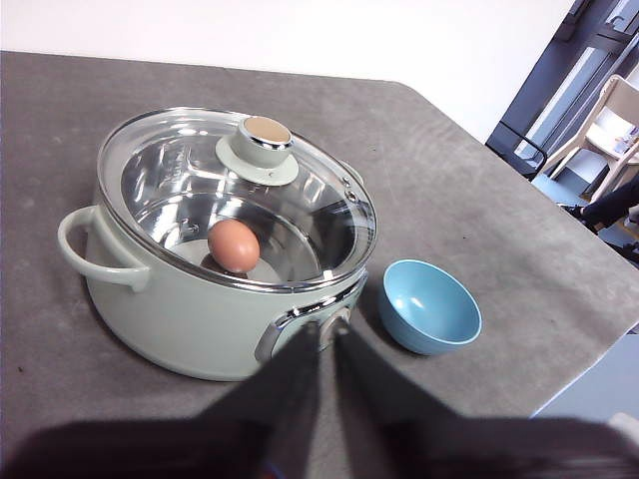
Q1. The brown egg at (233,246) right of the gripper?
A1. Nope

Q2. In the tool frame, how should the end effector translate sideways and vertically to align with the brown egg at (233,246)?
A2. You'd move 8.4 centimeters left and 7.6 centimeters down.

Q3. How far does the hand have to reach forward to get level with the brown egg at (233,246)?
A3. It's 26.3 centimeters.

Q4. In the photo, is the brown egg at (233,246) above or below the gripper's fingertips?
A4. In the photo, the brown egg at (233,246) is above the gripper's fingertips.

